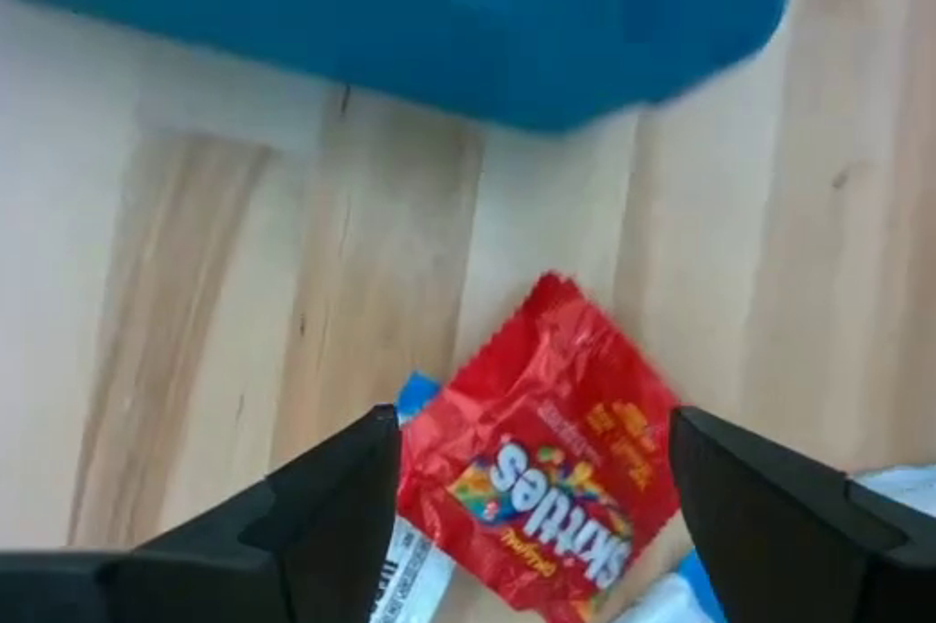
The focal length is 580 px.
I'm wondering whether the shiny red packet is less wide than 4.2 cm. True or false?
False.
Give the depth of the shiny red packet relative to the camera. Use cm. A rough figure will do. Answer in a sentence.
The depth is 15 cm.
